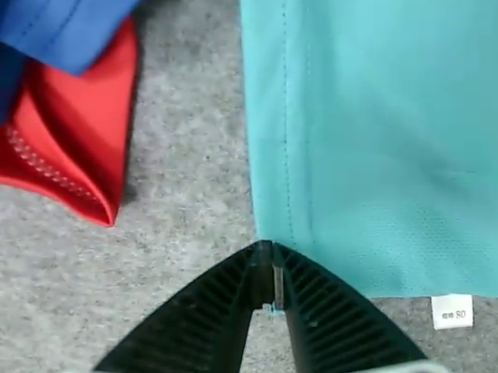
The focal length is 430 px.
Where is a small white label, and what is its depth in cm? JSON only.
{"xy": [451, 314], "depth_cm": 17.2}
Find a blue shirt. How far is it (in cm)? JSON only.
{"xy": [64, 6], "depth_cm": 10.6}
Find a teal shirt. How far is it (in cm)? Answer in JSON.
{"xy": [420, 119], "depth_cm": 13.4}
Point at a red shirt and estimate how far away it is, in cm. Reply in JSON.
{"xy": [73, 137], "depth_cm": 13.6}
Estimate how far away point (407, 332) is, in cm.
17.7
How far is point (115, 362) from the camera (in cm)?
8.2
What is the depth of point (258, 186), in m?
0.14
